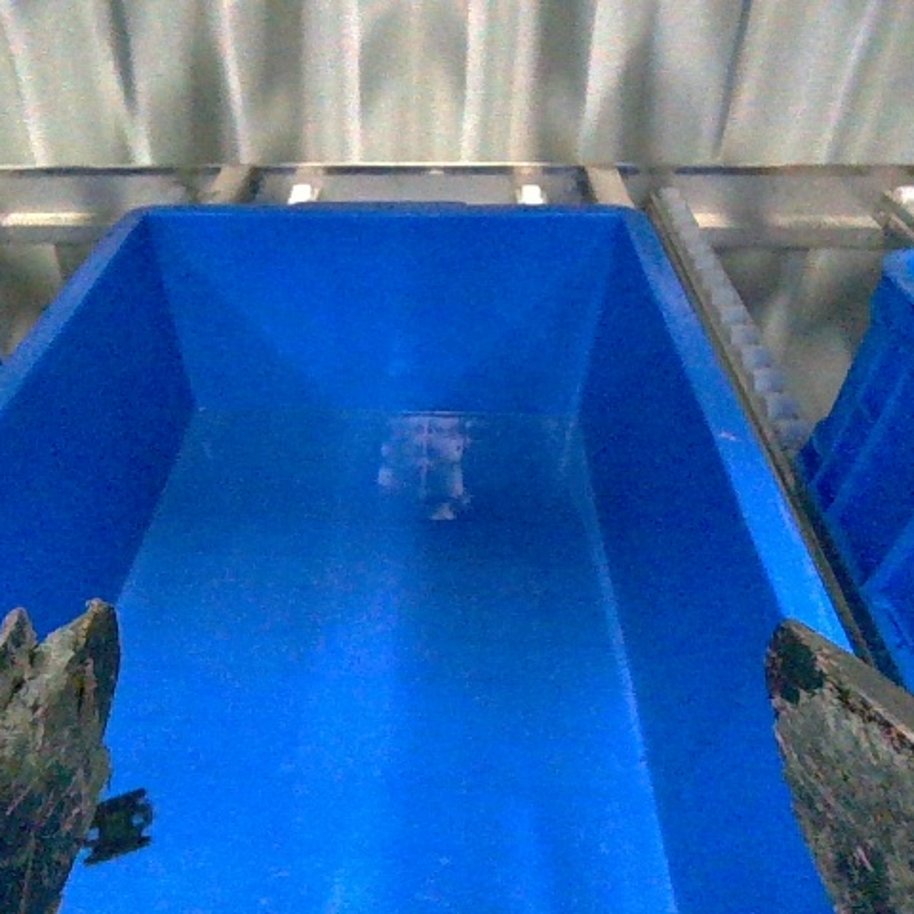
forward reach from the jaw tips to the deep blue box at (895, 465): 29.0cm.
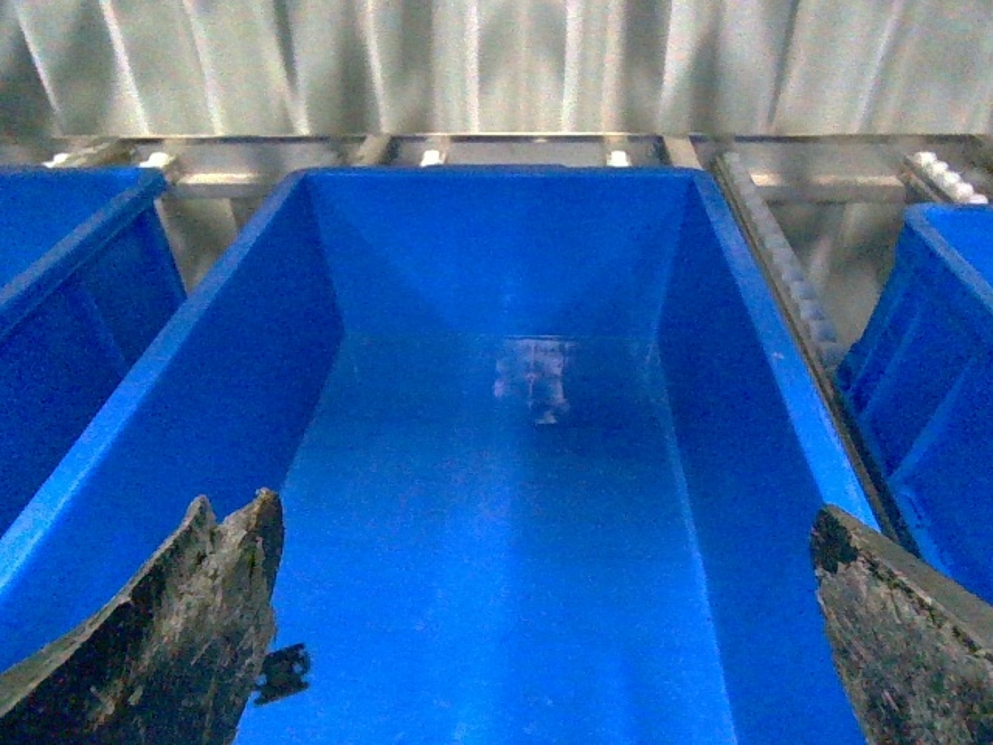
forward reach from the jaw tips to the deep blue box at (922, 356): 29.3cm.
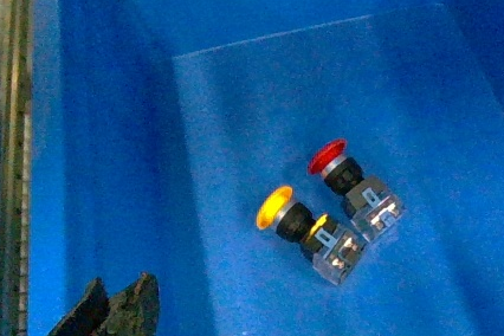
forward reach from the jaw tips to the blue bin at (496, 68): 34.0cm.
